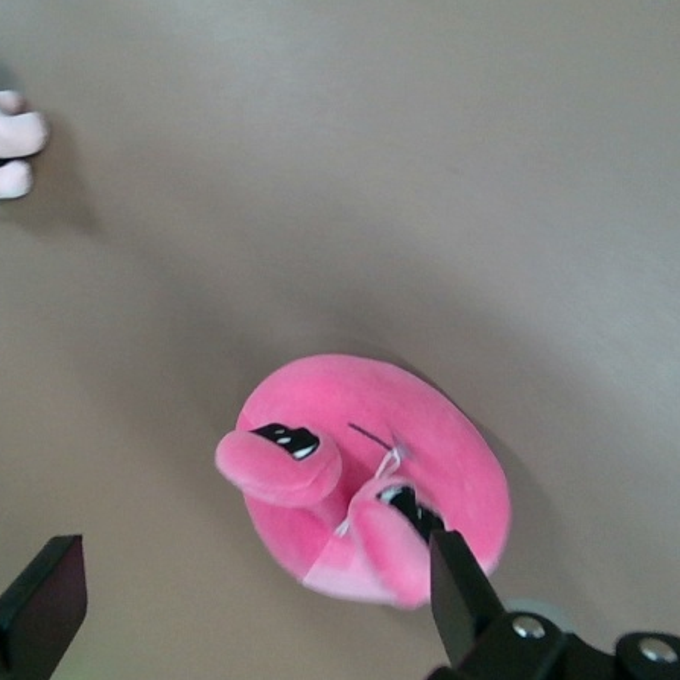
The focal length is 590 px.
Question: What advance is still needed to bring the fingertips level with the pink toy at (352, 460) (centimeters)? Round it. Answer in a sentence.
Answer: Moving straight along its axis, the tool tip reaches the level of the pink toy at (352, 460) after 14 cm.

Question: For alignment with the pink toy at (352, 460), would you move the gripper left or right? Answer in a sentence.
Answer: Horizontally, the pink toy at (352, 460) is offset from the gripper to the right.

